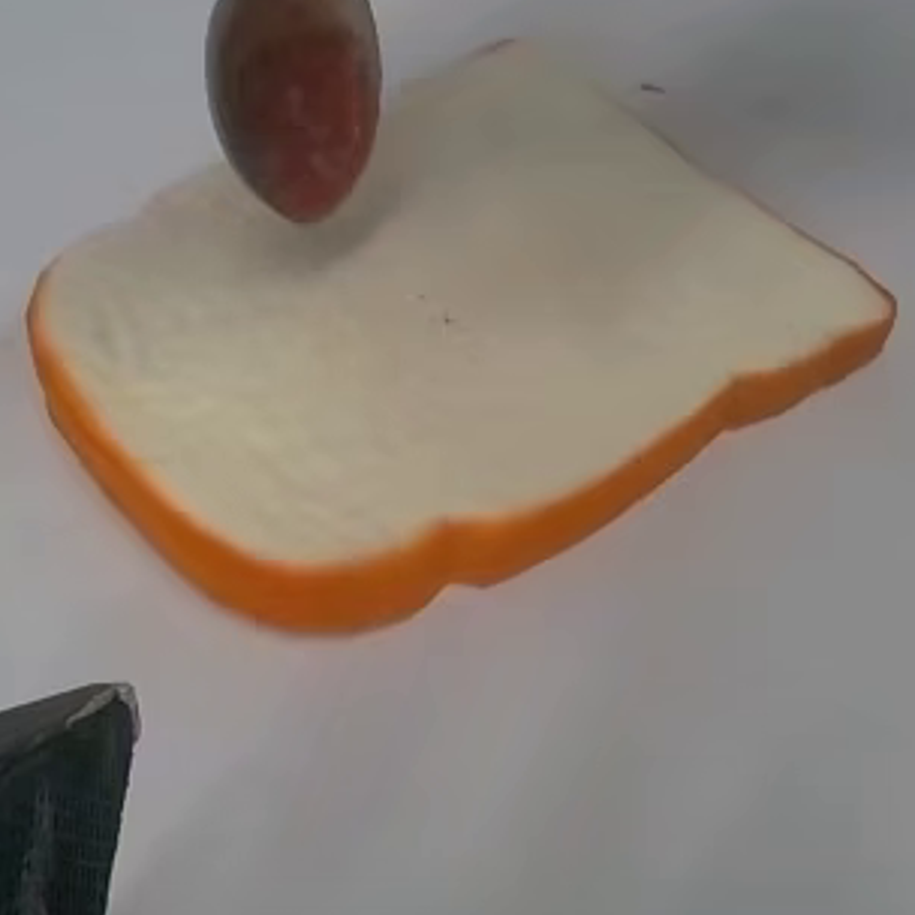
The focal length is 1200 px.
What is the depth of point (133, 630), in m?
0.177
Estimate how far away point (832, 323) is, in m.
0.212
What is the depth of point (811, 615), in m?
0.185
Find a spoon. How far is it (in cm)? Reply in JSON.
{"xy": [290, 76], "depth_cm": 17.1}
